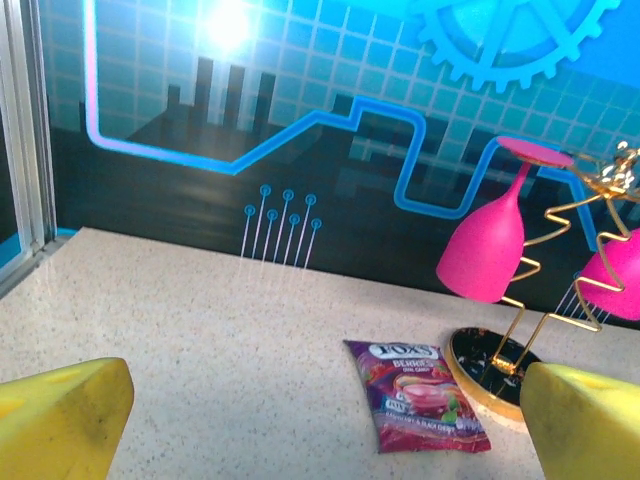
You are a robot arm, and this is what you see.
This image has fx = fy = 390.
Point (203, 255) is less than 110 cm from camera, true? Yes.
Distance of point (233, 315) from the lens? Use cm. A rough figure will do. 53 cm.
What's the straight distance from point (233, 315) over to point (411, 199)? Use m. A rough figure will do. 0.33 m.
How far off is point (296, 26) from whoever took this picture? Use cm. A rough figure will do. 51 cm.
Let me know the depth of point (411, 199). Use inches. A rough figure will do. 25 in.
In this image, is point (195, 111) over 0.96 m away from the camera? No.
